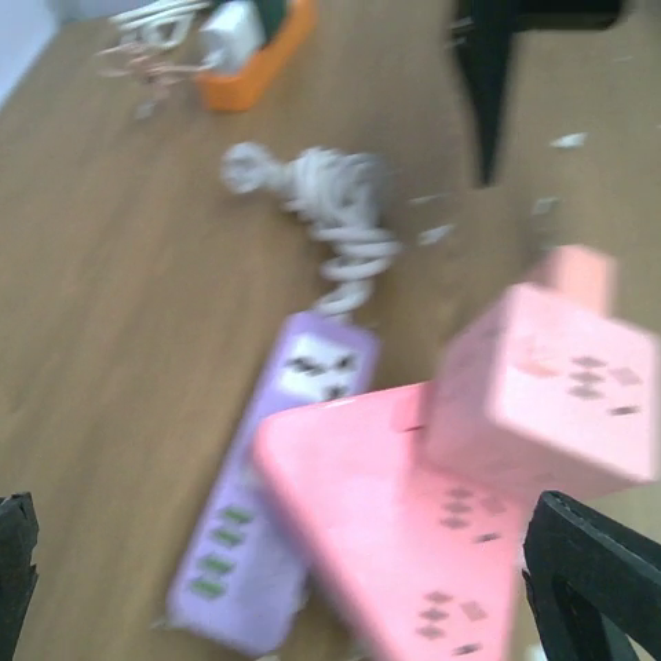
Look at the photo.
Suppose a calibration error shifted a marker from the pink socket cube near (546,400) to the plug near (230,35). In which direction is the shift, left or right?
Left
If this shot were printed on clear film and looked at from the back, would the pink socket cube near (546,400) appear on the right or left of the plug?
Left
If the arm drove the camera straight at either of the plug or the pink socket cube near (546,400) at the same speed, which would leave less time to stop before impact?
The pink socket cube
